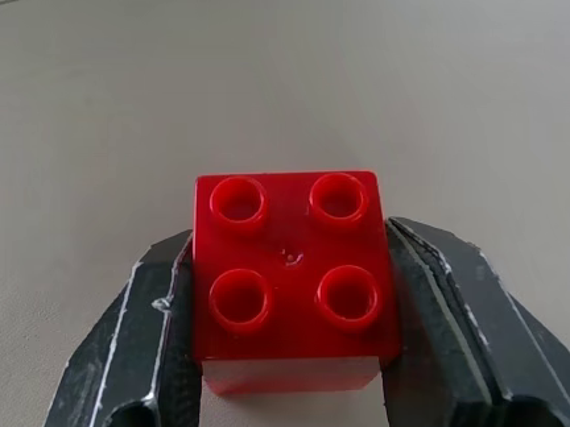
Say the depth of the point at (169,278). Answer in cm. It's roughly 7.4 cm from the lens.
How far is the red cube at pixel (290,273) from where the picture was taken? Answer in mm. Roughly 80 mm from the viewpoint.
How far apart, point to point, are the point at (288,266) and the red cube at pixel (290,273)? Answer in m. It comes to 0.001 m.
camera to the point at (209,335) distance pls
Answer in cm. I'd say 7.6 cm.
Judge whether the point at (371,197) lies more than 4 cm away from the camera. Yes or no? Yes
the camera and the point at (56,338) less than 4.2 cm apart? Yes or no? No
